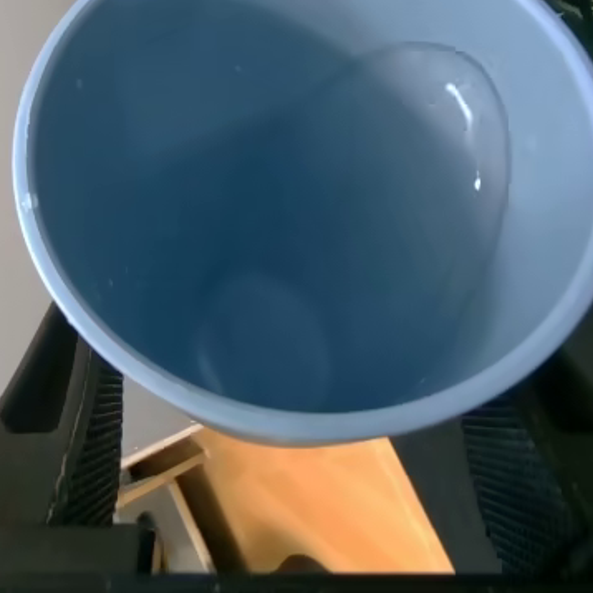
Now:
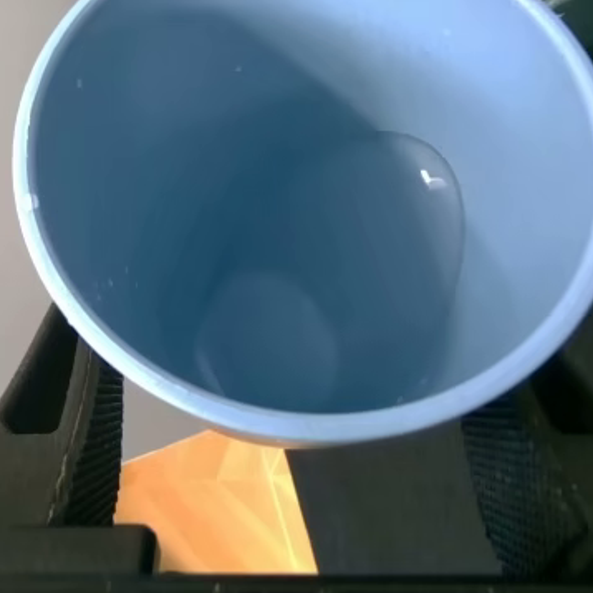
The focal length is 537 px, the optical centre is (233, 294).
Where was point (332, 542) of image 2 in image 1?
[432, 478]
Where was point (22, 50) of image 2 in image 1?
[31, 47]
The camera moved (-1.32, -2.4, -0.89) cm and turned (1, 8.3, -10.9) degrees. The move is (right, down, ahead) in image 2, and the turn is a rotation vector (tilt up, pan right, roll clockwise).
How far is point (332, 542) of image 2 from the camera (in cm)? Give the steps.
Same point in image 1: (432, 478)
Lens distortion: small
Corrected for the turn = (432, 478) rotated by (-1, -8.3, 10.9) degrees = (312, 508)
Disparity in y = 508 - 542 = -34 px
Pixels from centre = 508 - 294 = 214 px
Depth = (focal length * move down - pixels from centre * move ahead) / disparity = (537 * (-2.4) - 214 * (-0.89)) / (-34) = (-1288.8 - (-190.46)) / (-34) = -1098.34 / (-34) = 32.3 cm
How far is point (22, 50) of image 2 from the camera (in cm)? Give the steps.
Same point in image 1: (31, 47)
Lens distortion: small
Corrected for the turn = (31, 47) rotated by (-1, -8.3, 10.9) degrees = (-7, 1)
Disparity in y = 1 - 50 = -49 px
Pixels from centre = 1 - 294 = -293 px
Depth = (focal length * move down - pixels from centre * move ahead) / disparity = (537 * (-2.4) - (-293) * (-0.89)) / (-49) = (-1288.8 - 260.77) / (-49) = -1549.57 / (-49) = 31.6 cm
